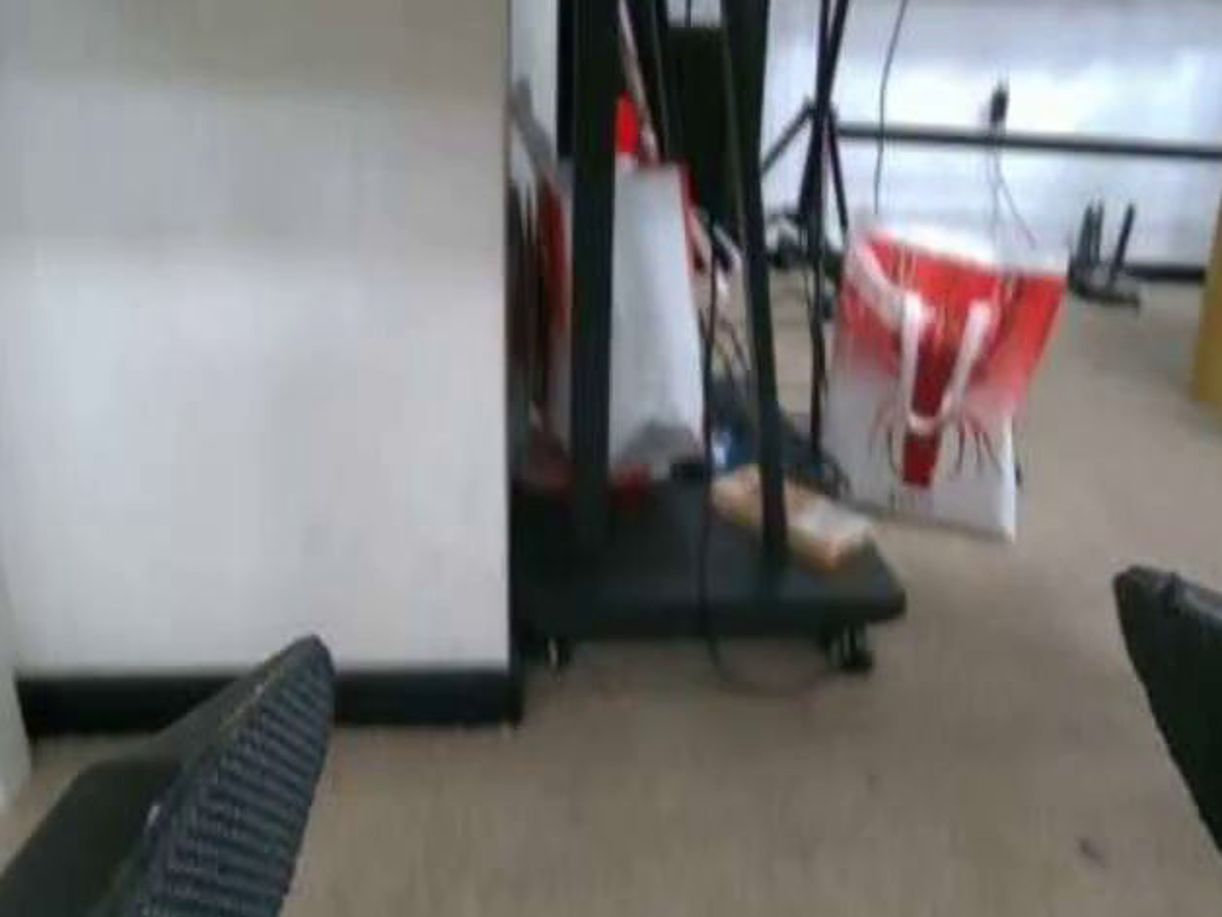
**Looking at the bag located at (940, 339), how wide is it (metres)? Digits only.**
0.26

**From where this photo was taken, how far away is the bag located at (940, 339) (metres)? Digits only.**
1.28

